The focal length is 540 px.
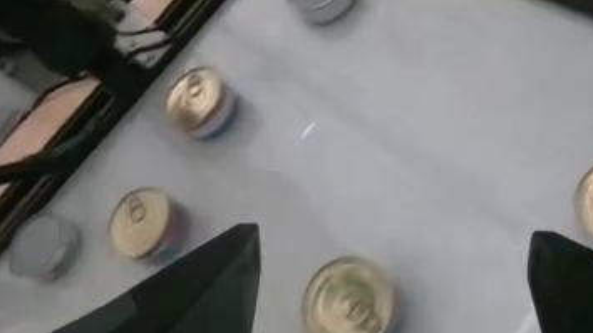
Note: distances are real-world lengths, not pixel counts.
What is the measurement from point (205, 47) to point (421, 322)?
0.490m

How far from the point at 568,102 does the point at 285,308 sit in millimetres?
344

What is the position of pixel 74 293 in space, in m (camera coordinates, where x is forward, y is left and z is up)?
(0.699, 0.271, -0.157)

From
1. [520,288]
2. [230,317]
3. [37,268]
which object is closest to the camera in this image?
[230,317]

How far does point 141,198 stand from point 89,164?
0.184 metres

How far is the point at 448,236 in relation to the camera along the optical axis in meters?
0.499

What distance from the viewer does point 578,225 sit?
1.466 feet

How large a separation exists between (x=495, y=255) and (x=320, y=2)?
36.9 cm

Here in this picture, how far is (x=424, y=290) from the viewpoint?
0.491 metres

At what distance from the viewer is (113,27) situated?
756 millimetres

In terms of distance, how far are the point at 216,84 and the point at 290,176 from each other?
15.0 cm

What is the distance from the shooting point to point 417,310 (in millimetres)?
486

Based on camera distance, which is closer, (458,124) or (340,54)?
(458,124)

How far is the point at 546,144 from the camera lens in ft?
1.603

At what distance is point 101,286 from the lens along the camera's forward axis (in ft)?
2.241

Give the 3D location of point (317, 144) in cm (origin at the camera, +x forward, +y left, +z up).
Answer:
(61.6, -2.5, 2.5)

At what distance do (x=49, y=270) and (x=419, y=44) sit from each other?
529 millimetres

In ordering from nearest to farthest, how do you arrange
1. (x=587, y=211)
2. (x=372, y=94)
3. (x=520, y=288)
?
(x=587, y=211) → (x=520, y=288) → (x=372, y=94)

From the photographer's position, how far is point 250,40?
2.429 ft

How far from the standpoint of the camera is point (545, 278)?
0.095 meters

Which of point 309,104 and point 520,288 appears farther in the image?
point 309,104

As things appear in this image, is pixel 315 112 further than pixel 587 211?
Yes

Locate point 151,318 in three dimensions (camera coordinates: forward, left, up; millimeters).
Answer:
(69, 17, -19)
